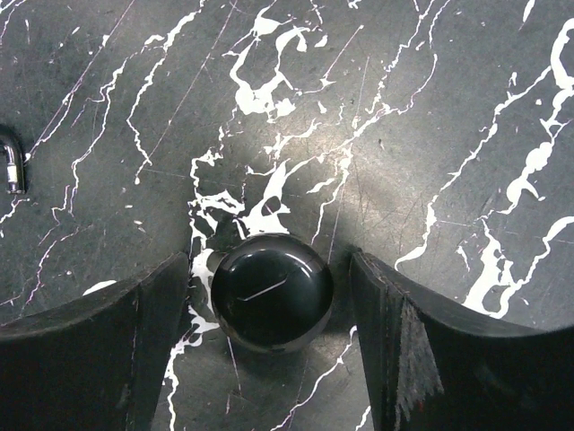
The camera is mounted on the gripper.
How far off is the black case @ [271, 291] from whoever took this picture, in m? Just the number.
0.127
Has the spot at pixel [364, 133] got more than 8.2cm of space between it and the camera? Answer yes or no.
yes
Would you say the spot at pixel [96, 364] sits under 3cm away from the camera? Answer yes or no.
no
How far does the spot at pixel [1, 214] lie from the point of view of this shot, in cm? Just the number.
15.1
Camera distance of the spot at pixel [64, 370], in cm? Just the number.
6.3
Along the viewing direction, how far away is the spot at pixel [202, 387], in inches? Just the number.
6.3
